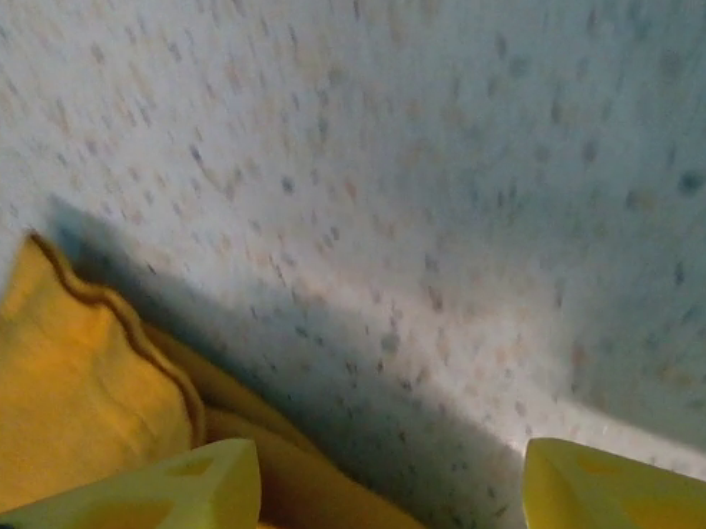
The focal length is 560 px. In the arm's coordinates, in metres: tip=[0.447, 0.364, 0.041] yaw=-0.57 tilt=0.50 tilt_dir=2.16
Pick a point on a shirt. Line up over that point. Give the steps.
Shirt: at (52, 396)
Where the gripper would land: (443, 397)
Gap right in the image ≈ -0.108 m
Gap up in the image ≈ -0.017 m
Image right, in the arm's axes = (cos(yaw), sin(yaw)) = (cos(-0.57), sin(-0.57)) = (0.842, -0.540)
Image up, in the arm's axes = (-sin(yaw), cos(yaw)) = (0.540, 0.842)
Move = gap right × image right + gap up × image up = -0.108 × (0.842, -0.540) + (-0.017) × (0.540, 0.842) = (-0.100, 0.044) m
Goal = tip + move = (0.447, 0.364) + (-0.100, 0.044) = (0.347, 0.408) m
Distance to move = √((-0.100)² + 0.044²) = 0.109 m
Already lined up (within 0.02 m)? 0.109 ≥ 0.02, so no
